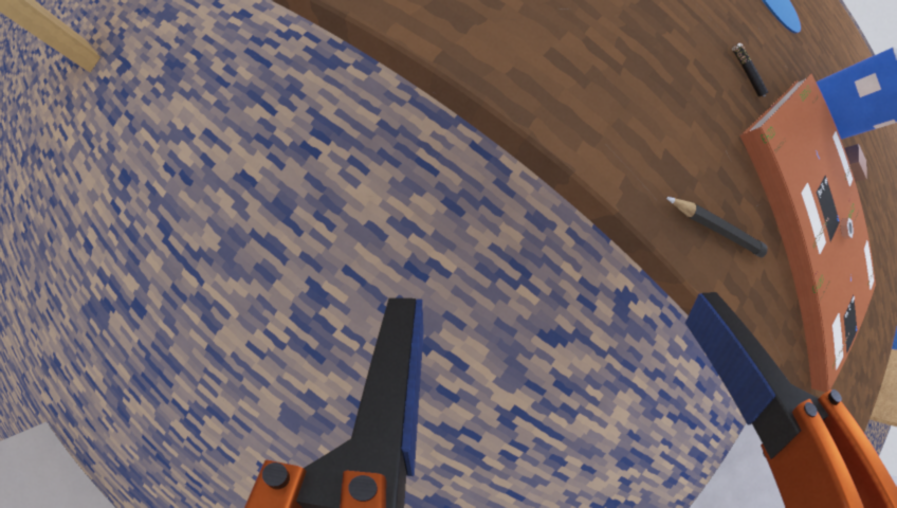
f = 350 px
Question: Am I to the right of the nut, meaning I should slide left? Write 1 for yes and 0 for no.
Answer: 0

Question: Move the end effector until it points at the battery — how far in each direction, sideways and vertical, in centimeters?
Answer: 19.7 cm right / 9.4 cm up

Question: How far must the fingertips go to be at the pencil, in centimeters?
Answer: Approximately 14.1 cm

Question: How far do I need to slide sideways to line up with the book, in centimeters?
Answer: 23.8 cm right

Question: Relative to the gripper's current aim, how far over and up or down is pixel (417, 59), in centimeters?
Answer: 5.1 cm left / 6.5 cm up

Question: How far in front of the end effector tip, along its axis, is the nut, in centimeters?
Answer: Approximately 7.5 cm

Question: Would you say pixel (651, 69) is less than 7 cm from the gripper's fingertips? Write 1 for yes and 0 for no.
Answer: 0

